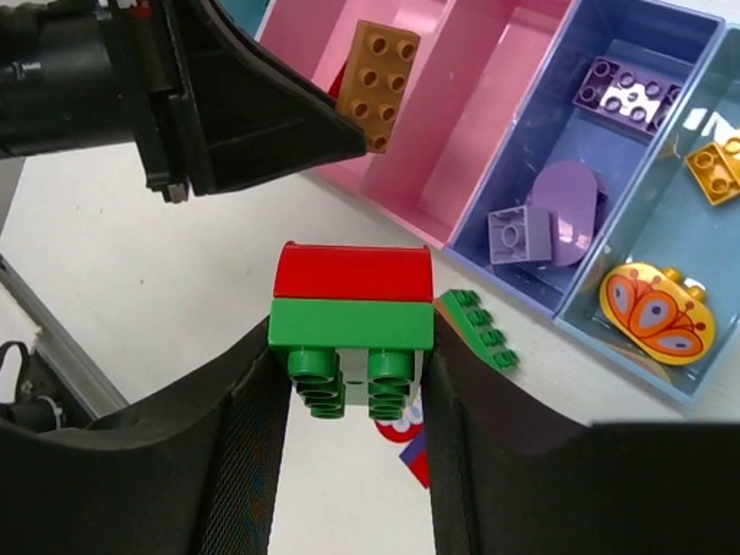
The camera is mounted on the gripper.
What's the camera's distance to the green brick at (315, 324)? 4.3 in
Length of the green brick at (315, 324)? 1.3 in
